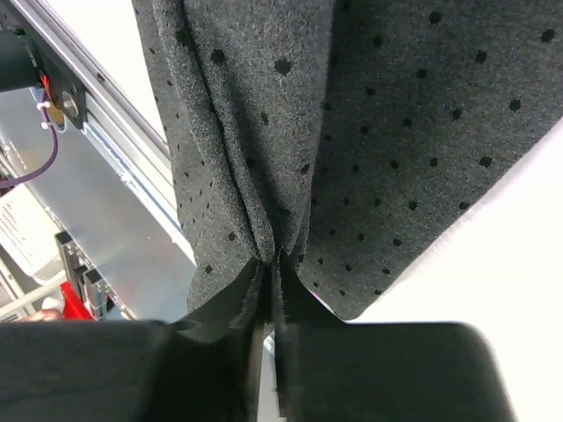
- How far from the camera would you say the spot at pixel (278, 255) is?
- It's 13.5 cm away.
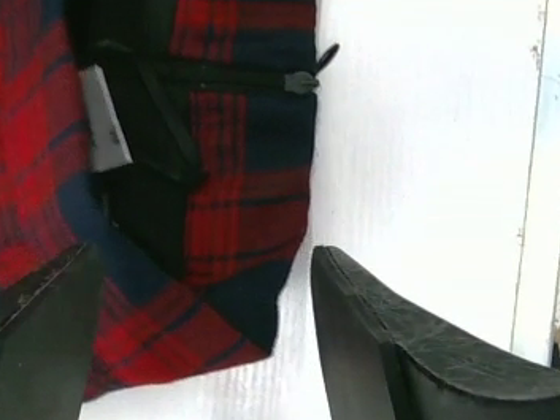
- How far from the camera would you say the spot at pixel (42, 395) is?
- It's 10.2 cm away.
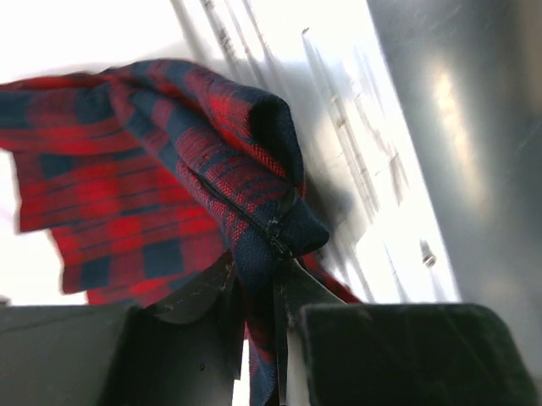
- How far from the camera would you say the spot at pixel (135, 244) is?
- It's 28.4 cm away.
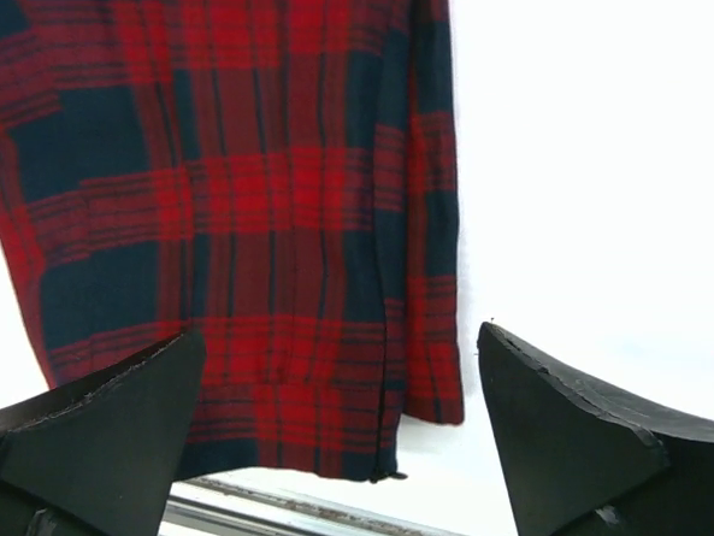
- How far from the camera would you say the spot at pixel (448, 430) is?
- It's 26.4 cm away.
